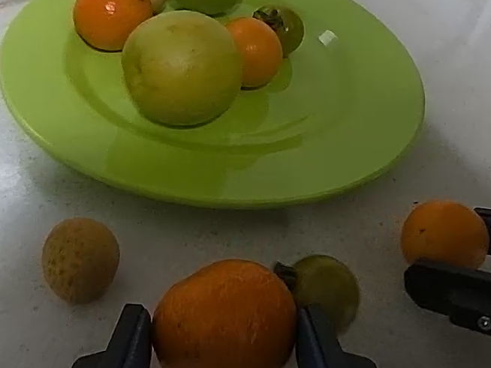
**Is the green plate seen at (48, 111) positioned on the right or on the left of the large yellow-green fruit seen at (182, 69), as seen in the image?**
left

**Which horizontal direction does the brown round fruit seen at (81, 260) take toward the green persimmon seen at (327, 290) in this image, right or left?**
right

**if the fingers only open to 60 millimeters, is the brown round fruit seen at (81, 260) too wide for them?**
no

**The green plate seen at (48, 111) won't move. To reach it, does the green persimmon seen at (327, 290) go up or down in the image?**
up

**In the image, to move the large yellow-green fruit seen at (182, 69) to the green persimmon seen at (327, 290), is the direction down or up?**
down

